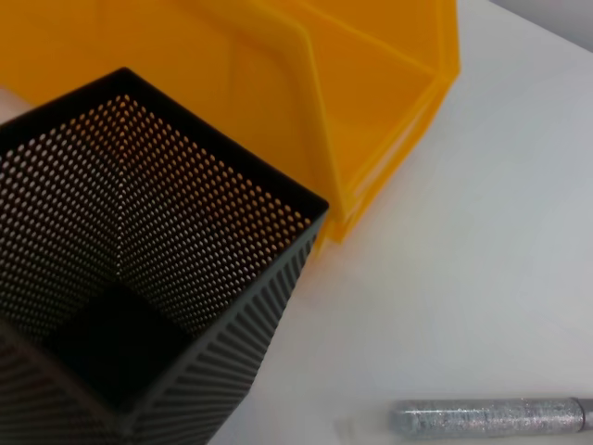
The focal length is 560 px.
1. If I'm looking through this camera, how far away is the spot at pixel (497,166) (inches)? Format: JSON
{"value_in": 14.2}
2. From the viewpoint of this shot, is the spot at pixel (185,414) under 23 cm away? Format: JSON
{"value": true}
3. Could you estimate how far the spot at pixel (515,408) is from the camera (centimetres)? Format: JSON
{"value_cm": 23.4}
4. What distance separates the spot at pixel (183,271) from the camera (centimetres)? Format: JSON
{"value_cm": 20.0}
